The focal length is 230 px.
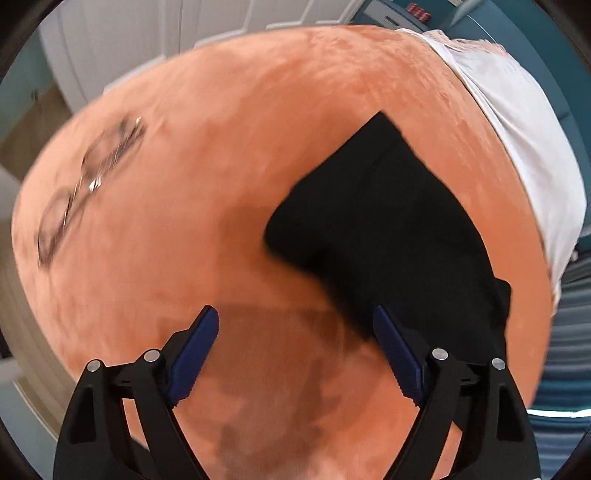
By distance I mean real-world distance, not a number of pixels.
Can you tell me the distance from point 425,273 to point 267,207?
0.163 m

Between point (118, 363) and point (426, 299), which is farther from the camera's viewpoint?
point (426, 299)

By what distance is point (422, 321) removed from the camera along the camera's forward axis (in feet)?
0.618

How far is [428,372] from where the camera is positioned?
65 mm

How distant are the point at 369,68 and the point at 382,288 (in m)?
0.338

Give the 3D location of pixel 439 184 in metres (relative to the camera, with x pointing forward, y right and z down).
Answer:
(0.219, 0.163, -0.073)

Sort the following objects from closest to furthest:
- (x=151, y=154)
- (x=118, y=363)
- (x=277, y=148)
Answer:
1. (x=118, y=363)
2. (x=151, y=154)
3. (x=277, y=148)

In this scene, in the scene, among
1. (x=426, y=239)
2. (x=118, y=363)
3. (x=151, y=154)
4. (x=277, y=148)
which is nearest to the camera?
(x=118, y=363)

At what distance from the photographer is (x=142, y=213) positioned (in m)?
0.132

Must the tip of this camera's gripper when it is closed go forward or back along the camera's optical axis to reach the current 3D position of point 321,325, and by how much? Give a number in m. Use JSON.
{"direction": "forward", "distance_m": 0.036}

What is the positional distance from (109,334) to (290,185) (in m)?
0.179

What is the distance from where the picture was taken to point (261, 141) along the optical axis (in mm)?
175

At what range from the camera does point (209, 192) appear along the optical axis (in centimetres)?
15.3

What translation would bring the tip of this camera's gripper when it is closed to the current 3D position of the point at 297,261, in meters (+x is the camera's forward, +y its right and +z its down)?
(0.036, 0.001, -0.025)

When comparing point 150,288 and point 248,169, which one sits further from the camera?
point 248,169

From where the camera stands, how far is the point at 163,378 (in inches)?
2.38

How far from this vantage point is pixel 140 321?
0.120 m

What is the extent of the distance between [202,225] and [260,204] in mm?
45

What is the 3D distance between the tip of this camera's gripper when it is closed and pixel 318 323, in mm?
45

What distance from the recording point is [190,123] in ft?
0.506

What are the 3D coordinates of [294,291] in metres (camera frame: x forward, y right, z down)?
(0.164, -0.002, 0.031)

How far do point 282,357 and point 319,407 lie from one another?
0.192 feet

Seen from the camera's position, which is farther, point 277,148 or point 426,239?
point 426,239

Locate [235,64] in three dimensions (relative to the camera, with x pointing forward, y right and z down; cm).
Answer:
(18.2, -6.7, -20.0)

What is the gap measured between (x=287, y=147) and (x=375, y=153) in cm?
8.6

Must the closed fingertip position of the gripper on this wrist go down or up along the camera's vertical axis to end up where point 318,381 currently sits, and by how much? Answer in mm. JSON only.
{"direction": "down", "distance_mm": 70}

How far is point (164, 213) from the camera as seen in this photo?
5.42 inches
